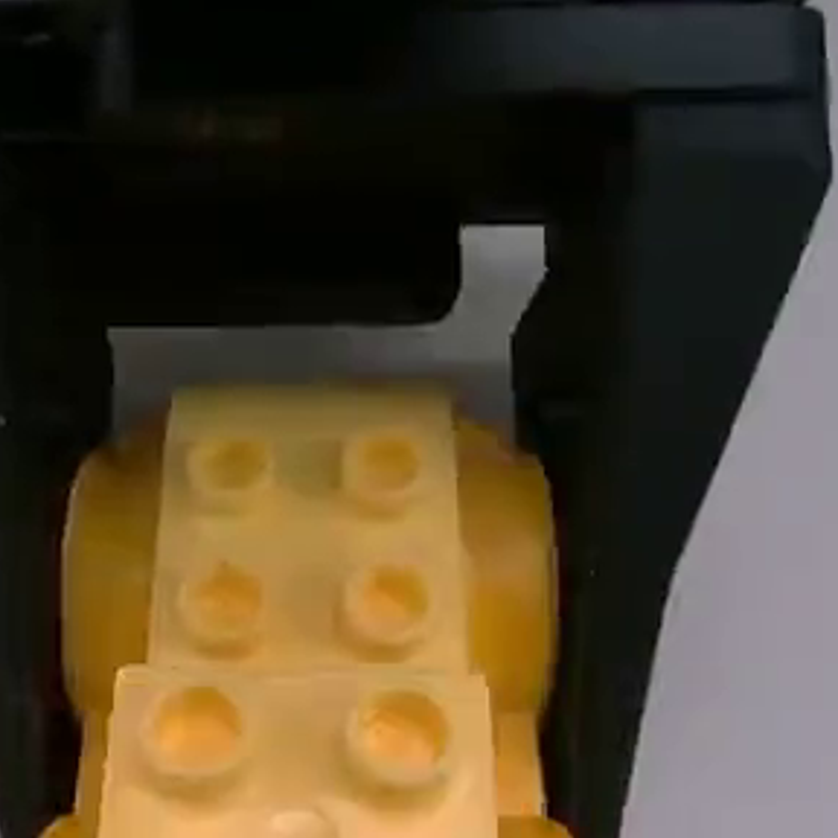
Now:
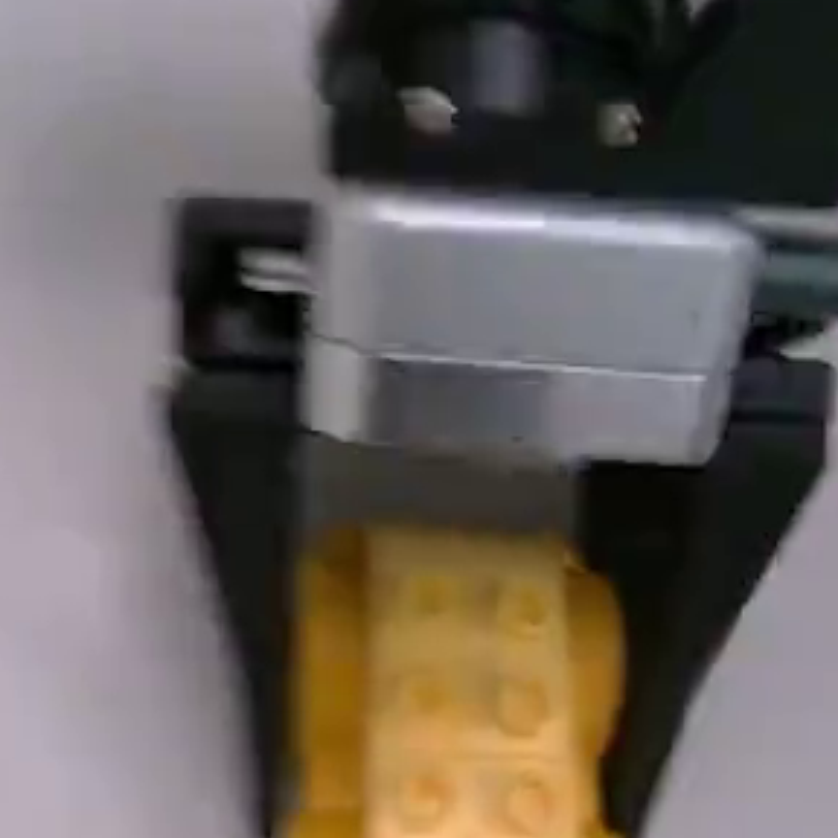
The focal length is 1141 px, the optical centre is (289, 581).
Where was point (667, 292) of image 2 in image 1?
moved
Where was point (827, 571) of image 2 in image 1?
[774, 498]
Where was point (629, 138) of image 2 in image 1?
moved
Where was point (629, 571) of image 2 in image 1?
moved
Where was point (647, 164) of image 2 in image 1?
moved
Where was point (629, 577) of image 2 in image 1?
moved
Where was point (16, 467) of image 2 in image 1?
out of view
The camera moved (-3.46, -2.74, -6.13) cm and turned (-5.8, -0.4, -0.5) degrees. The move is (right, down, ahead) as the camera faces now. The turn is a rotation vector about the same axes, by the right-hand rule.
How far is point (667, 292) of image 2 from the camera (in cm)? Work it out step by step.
In image 1: it moved, so can't triangulate
Depth by eye ≈ 12.2 cm
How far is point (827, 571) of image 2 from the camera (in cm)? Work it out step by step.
In image 1: (774, 498)
Lens distortion: small
With the camera's turn undone = (774, 498) rotated by (5.8, 0.4, 0.5) degrees = (791, 385)
Shift in y = 385 − 571 = -186 px
Pixels from centre = 385 − 581 = -196 px
Depth = (focal length × move down − pixels from centre × move ahead) / shift = (1141 × (-2.74) − (-196) × (-6.13)) / (-186) = (-3126.34 − 1201.48) / (-186) = -4327.82 / (-186) = 23.3 cm
